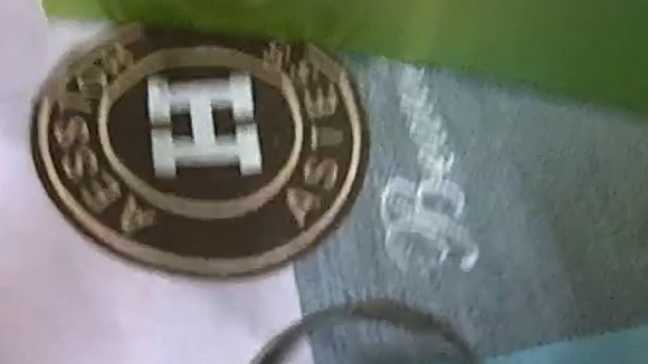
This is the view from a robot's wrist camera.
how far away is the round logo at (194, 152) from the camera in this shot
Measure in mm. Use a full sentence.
From the viewpoint of this photo, the round logo at (194, 152) is 160 mm away.
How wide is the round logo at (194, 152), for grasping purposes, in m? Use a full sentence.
The span of the round logo at (194, 152) from edge to edge is 0.080 m.
